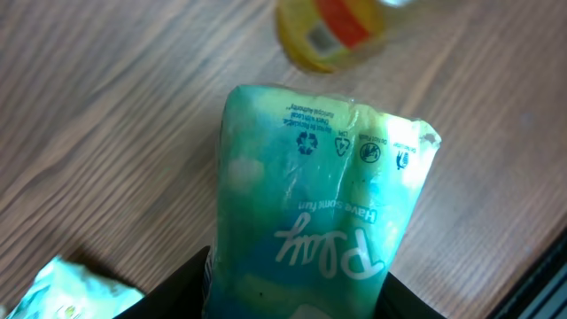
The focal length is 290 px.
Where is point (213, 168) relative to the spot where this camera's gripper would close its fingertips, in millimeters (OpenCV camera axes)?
(-49, -28, 107)

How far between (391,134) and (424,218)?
0.662 ft

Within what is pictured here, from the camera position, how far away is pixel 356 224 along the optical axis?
6.5 cm

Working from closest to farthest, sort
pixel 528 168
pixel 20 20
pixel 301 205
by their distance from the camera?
pixel 301 205 < pixel 20 20 < pixel 528 168

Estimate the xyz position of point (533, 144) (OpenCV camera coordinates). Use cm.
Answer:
(21.3, -1.3, 24.2)

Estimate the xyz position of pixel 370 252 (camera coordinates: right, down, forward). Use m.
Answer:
(0.020, 0.021, 0.066)

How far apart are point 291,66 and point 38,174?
0.588ft

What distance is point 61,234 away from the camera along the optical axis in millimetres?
191

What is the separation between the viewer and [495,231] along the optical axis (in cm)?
25.0

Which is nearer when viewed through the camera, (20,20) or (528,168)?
(20,20)

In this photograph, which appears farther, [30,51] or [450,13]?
[450,13]

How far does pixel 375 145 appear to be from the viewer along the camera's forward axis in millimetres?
65

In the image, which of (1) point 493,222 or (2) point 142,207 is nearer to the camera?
(2) point 142,207

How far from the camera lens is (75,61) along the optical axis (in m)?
0.176

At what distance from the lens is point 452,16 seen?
0.212 meters

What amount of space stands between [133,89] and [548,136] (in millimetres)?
330

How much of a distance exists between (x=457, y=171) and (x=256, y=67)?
0.181 meters

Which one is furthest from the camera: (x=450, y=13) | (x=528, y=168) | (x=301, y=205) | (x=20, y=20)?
(x=528, y=168)

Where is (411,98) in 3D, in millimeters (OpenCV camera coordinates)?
(97, -47, 218)

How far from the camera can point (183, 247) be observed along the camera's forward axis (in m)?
0.207

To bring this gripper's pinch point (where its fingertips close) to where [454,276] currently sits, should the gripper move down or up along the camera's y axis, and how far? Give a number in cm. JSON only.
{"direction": "down", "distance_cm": 6.9}

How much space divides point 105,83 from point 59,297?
12.9cm

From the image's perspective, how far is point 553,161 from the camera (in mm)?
249

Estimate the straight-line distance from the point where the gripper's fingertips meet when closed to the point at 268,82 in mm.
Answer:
135

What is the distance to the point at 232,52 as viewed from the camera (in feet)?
0.627

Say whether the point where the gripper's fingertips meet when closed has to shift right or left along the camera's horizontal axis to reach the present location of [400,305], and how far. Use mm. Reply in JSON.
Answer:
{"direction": "right", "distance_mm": 25}
